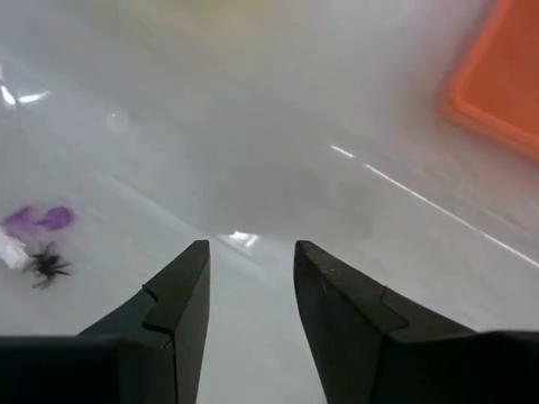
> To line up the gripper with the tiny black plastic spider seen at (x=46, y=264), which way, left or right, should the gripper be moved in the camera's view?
Left
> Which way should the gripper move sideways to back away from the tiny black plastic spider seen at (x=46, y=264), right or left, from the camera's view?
Right
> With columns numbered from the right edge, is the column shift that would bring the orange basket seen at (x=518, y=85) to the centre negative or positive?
Positive
